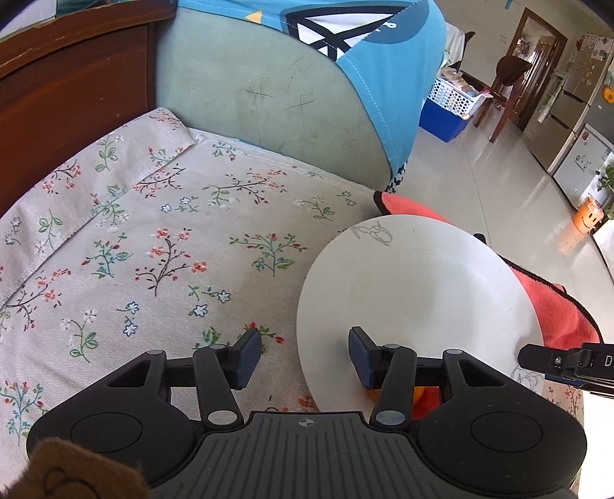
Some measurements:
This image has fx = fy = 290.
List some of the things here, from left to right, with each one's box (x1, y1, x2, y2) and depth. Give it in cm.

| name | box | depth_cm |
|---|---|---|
| blue printed cloth | [178, 0, 446, 191] | 20.1 |
| white plate | [297, 215, 543, 418] | 21.6 |
| blue storage box | [419, 99, 470, 142] | 138.2 |
| white plastic basket | [428, 78, 485, 118] | 124.8 |
| wooden chair | [464, 55, 531, 142] | 142.6 |

